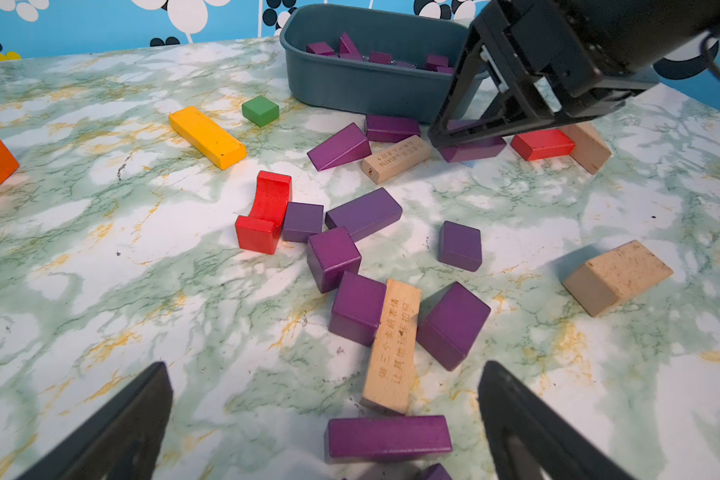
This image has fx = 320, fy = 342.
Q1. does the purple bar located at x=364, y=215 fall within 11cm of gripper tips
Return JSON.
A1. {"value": false}

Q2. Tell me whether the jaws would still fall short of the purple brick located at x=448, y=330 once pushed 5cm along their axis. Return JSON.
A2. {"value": true}

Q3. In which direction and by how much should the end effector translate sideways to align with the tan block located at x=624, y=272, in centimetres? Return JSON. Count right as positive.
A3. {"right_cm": 21.7}

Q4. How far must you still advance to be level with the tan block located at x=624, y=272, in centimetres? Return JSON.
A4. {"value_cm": 11.6}

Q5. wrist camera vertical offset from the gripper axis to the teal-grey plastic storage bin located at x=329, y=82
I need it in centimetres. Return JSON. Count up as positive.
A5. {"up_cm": 3.7}

